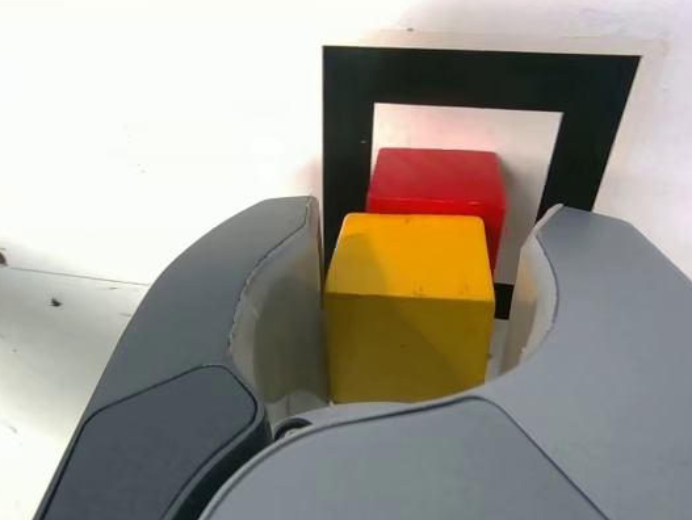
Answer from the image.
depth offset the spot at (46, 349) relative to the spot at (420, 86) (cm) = 10.4
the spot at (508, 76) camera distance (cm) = 16.4
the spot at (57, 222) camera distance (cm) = 22.3
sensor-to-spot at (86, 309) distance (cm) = 25.0
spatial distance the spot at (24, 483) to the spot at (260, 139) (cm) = 34.2
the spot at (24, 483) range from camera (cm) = 36.3
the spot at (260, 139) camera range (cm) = 18.7
